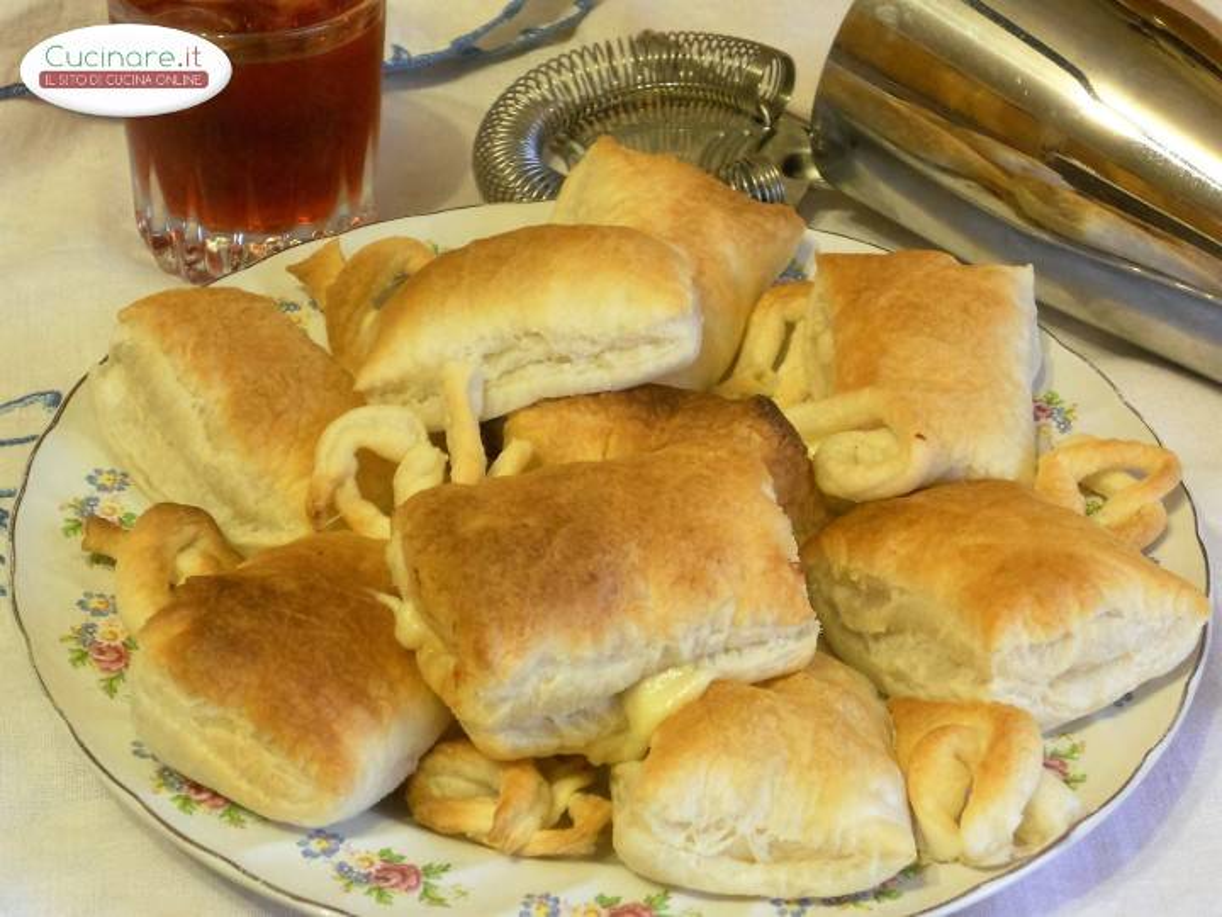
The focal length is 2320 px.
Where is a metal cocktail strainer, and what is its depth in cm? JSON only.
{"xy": [640, 111], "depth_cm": 70.5}
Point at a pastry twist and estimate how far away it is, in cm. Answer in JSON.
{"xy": [508, 800], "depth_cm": 42.8}
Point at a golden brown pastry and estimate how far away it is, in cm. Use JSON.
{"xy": [596, 596], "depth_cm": 42.5}
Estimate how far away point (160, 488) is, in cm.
51.0
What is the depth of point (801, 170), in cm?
67.2
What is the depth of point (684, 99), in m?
0.709
